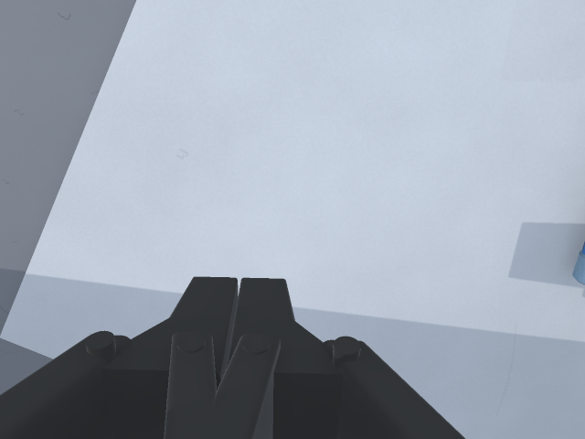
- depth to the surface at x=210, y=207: 15.6 cm
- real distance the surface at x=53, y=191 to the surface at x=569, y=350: 18.9 cm
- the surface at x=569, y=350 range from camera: 18.3 cm
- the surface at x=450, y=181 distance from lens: 15.2 cm
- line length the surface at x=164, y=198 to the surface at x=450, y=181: 8.9 cm
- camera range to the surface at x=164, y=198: 15.4 cm
